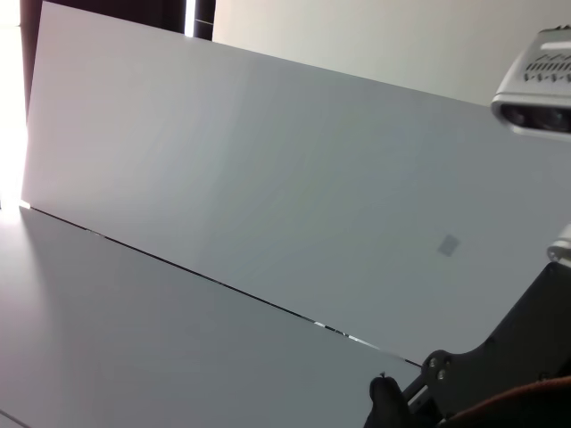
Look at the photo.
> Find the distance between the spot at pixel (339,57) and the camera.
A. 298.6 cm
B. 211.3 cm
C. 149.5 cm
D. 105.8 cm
B.
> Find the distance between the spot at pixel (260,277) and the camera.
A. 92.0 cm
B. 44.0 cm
A.
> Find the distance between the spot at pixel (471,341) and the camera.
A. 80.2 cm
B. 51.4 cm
A.
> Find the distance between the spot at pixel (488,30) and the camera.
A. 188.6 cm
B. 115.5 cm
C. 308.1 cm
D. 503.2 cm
A.
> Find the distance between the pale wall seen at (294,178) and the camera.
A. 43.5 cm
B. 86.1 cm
B.
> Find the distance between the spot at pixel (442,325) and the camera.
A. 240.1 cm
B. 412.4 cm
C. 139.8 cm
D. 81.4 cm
D.
